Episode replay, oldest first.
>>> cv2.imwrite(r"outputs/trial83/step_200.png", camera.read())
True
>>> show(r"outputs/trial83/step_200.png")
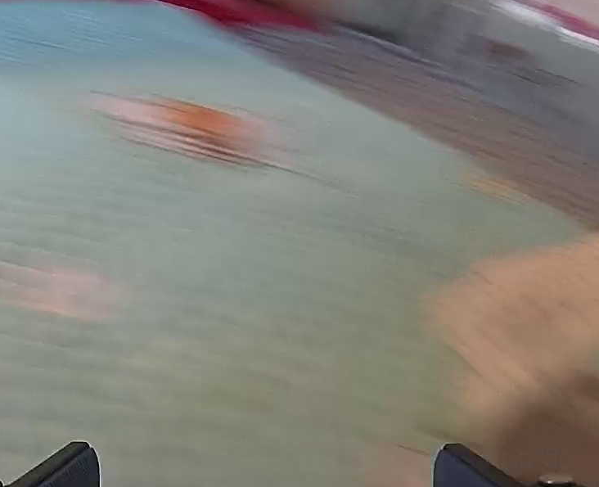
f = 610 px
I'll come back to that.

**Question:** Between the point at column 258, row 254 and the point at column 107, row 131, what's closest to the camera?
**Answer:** point at column 258, row 254

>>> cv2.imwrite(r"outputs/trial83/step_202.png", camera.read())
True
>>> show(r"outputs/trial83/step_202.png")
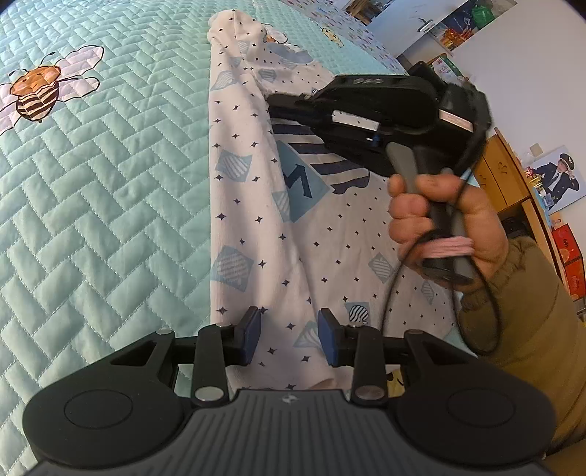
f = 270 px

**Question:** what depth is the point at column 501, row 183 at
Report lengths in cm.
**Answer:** 114.9

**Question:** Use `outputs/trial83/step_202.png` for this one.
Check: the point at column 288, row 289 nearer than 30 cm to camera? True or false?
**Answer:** true

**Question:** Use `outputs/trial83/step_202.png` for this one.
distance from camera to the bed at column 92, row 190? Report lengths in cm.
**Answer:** 13.1

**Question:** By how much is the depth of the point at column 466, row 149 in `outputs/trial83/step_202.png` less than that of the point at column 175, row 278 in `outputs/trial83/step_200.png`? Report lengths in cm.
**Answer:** 14.0

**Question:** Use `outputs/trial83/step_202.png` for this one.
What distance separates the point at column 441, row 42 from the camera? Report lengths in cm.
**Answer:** 179.7

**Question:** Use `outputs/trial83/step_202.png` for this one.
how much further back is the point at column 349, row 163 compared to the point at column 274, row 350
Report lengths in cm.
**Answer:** 13.6

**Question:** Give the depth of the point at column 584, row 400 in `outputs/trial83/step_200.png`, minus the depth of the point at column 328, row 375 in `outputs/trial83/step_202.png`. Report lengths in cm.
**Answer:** 21.7

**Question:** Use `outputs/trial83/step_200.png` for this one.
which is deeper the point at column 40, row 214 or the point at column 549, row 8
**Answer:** point at column 549, row 8

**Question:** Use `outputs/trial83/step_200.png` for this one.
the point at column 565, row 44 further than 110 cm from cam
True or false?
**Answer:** true

